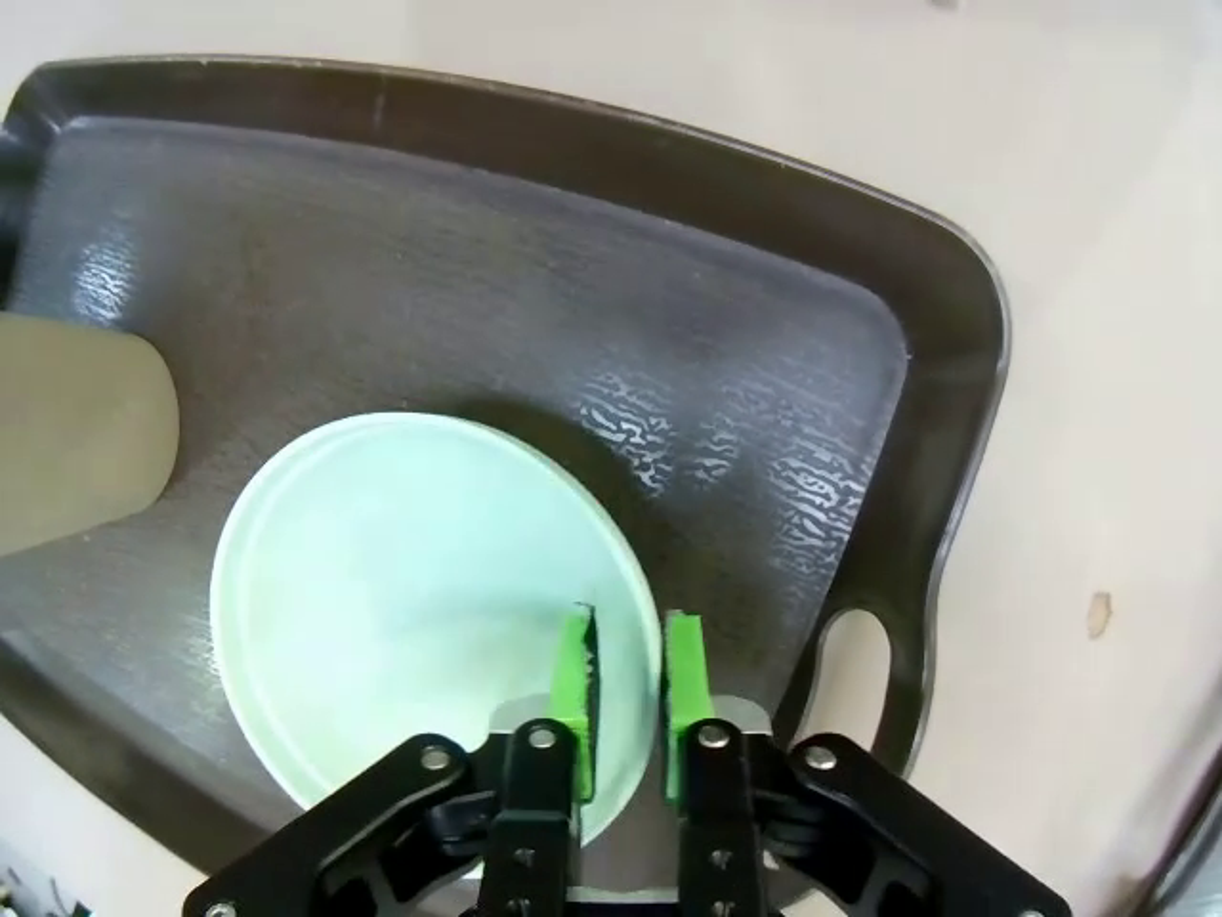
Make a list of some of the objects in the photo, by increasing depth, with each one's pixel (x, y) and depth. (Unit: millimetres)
1. beige cup: [88, 417]; 163 mm
2. dark brown tray: [779, 379]; 185 mm

